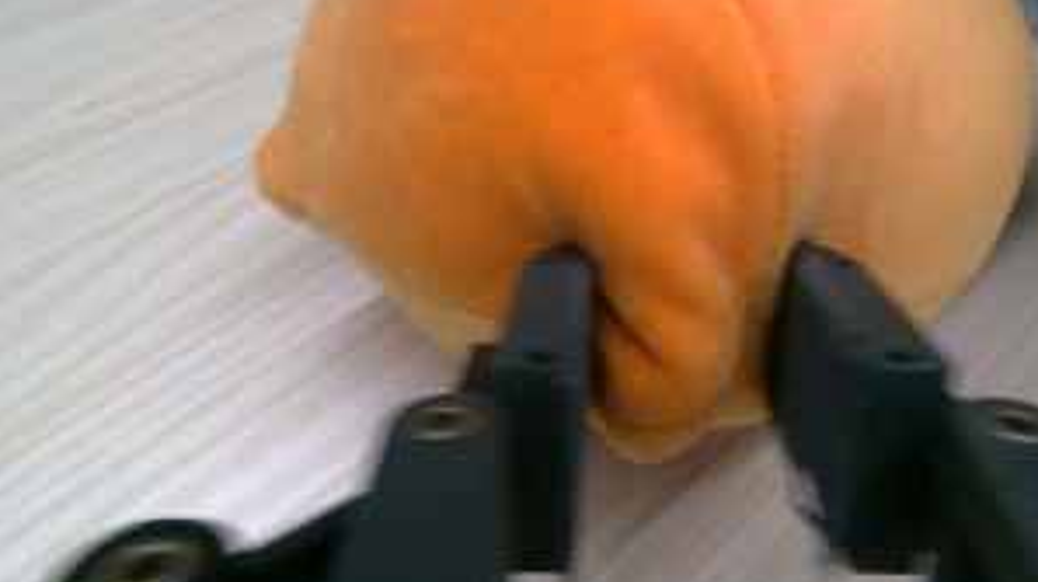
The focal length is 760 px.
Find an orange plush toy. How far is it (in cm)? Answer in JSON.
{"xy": [663, 57], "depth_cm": 8.4}
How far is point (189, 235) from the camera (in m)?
0.195
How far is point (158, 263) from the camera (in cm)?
19.0
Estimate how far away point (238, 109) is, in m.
0.229
